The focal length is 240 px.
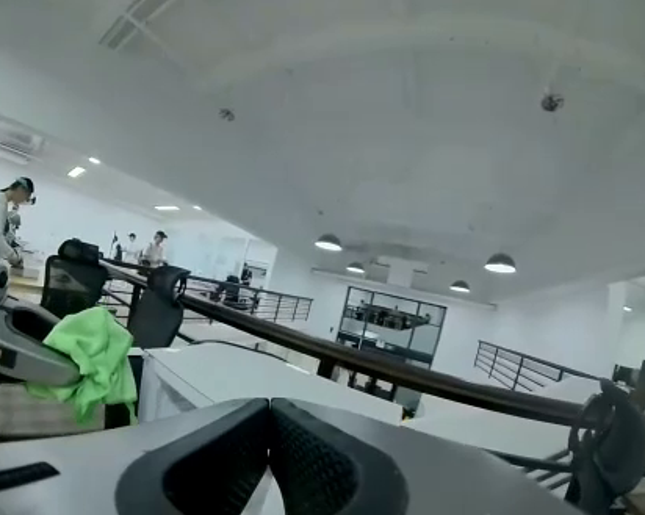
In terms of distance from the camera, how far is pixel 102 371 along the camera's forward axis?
0.144 metres

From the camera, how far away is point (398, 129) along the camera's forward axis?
3.043 meters

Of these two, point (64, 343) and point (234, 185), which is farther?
point (234, 185)

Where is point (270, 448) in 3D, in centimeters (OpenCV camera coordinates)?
(-2.0, 8.7, 8.6)

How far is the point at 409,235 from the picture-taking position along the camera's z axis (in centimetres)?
561.1

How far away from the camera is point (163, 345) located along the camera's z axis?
0.720m

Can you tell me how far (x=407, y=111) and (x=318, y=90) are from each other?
43.63 inches

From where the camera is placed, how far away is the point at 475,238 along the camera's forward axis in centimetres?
480.7

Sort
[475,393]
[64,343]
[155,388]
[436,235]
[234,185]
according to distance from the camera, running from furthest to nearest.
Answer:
[436,235], [234,185], [475,393], [155,388], [64,343]

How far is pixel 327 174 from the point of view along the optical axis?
4114mm

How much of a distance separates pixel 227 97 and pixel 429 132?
2649 millimetres

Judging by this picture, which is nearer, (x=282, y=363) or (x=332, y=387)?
(x=332, y=387)

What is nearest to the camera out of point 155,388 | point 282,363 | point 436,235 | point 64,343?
point 64,343

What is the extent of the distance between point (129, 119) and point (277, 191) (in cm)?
277.6

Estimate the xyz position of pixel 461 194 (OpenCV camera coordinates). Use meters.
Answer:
(2.328, -1.056, 3.841)

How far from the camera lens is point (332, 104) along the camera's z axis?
2832mm

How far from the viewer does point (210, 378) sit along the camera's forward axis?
319 millimetres

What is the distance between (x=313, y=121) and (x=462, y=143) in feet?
6.511

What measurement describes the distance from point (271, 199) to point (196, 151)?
5.876ft

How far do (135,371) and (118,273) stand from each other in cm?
165.2

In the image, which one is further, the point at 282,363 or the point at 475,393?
the point at 475,393

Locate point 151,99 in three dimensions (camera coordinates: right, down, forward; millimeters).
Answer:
(-2002, -2081, 2209)

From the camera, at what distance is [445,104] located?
249.8 cm
